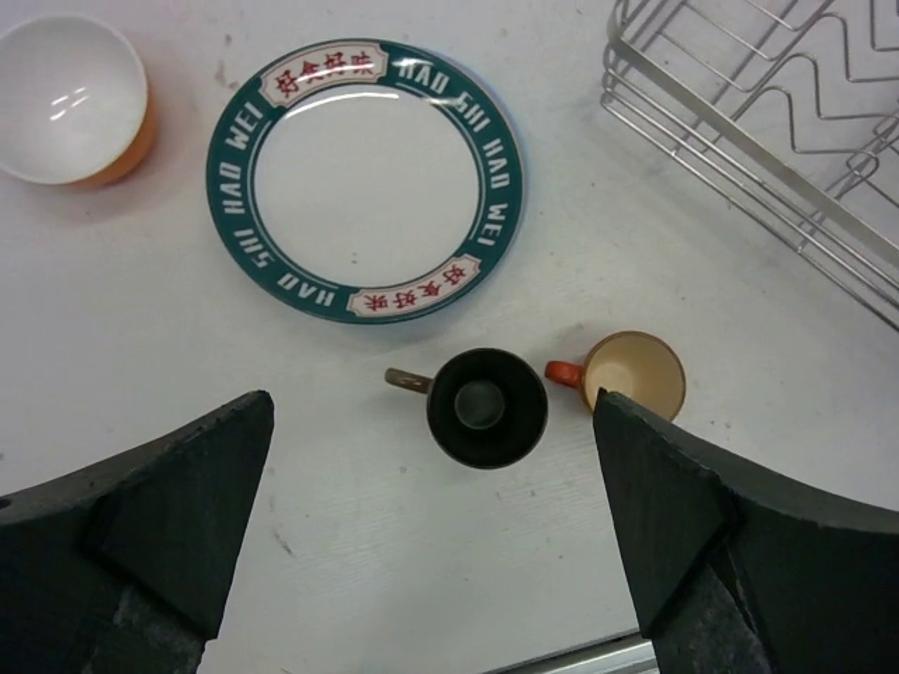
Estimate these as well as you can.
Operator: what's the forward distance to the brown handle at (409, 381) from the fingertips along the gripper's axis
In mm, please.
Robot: 112mm
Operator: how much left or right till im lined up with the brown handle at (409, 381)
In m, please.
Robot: 0.019m to the left
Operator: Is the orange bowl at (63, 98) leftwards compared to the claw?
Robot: yes
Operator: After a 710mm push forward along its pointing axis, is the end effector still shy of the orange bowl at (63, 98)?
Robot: no
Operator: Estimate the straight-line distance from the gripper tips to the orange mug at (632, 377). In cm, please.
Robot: 25.0cm
